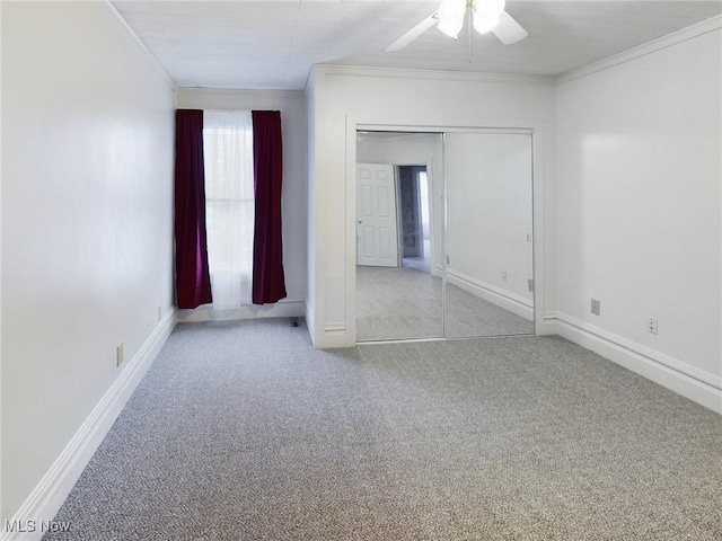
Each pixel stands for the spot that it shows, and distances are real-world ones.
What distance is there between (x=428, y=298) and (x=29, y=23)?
11.1 ft

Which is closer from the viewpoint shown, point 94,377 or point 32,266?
point 32,266

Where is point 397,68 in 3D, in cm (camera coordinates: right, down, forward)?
(31, -169, 387)

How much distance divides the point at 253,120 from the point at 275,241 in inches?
48.7

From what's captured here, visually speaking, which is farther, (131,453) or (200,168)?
(200,168)

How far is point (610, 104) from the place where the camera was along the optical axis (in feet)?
11.7

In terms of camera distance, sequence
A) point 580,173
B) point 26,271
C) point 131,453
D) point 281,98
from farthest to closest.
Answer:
point 281,98 > point 580,173 > point 131,453 > point 26,271

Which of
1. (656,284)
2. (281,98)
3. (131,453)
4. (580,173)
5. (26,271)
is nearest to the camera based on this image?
(26,271)

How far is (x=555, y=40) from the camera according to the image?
3.17 metres

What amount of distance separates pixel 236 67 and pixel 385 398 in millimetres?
2903

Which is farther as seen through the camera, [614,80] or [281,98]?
[281,98]

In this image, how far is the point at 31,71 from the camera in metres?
1.63

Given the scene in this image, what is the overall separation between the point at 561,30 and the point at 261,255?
324cm

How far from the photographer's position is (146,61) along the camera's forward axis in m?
3.35

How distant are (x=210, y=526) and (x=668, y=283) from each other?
3070 mm

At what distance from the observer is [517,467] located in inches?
82.9

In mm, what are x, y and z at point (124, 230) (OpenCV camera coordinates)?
(-1444, -245, 2836)

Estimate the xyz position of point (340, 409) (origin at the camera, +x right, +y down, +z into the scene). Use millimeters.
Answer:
(-122, 816, 2719)

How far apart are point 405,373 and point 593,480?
1.50m

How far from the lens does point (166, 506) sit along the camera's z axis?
6.00ft

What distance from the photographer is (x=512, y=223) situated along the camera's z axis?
4.32 meters

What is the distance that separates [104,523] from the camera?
1.73 metres

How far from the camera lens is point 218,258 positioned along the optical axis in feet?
15.6
